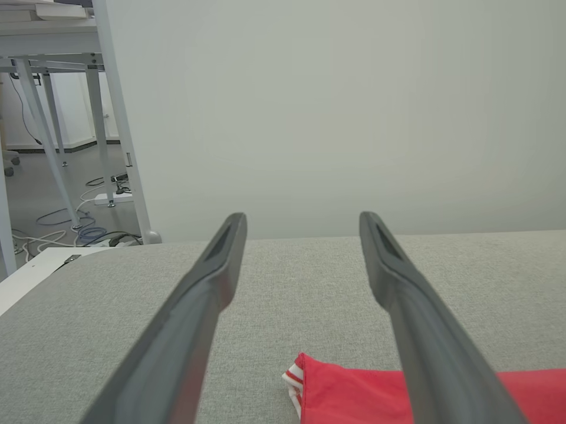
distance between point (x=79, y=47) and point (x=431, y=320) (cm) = 90.4
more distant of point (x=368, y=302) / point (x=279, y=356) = point (x=368, y=302)
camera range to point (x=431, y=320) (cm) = 6.5
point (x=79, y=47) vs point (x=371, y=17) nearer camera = point (x=371, y=17)
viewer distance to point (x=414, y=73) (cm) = 58.1
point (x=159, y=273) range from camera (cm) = 41.9
